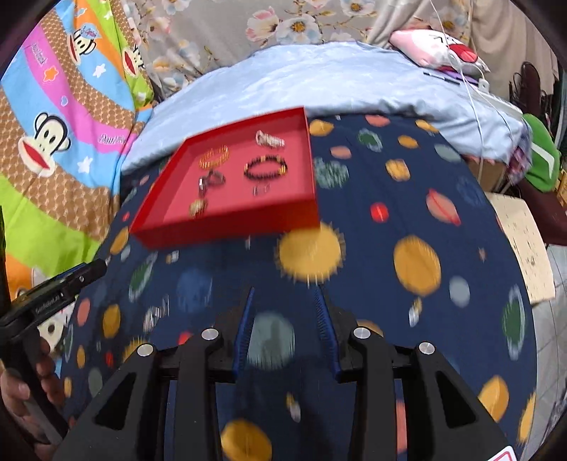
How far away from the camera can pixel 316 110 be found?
36.8 centimetres

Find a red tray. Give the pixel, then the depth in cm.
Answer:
(226, 227), 22.7 cm

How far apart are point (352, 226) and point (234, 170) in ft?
0.700

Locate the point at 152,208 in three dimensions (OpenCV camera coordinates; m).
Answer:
(-0.197, -0.045, 0.284)

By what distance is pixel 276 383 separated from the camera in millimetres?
151

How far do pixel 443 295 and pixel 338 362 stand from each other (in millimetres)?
154

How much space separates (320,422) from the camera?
0.124m

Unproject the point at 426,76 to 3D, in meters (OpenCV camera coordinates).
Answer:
(0.457, -0.523, 0.448)

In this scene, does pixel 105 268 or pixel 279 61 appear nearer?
pixel 105 268

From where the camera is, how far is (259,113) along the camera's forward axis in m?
0.384

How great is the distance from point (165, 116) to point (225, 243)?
0.664 meters

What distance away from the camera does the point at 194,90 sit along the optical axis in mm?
751

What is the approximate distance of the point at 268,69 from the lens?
0.681m

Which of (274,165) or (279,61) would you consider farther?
(279,61)

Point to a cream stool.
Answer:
(524, 245)

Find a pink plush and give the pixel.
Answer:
(439,49)

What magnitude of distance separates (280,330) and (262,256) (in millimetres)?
81

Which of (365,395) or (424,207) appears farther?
(424,207)

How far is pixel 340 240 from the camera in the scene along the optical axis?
216 mm

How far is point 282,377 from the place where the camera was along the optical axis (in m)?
0.154
